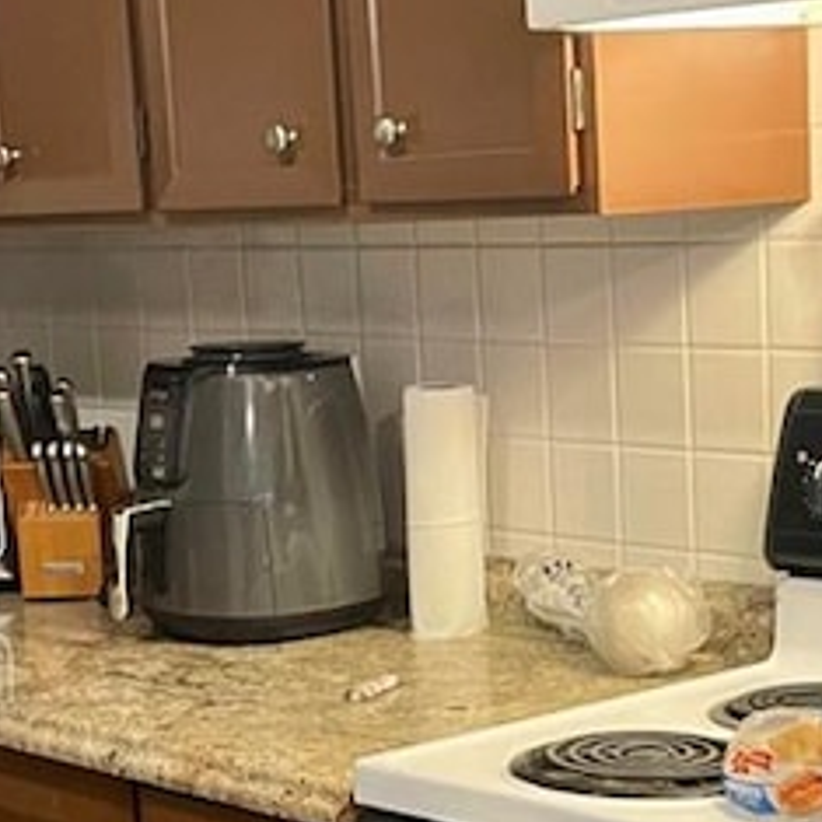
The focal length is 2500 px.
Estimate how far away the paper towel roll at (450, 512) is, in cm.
277.1
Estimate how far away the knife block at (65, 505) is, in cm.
317.6
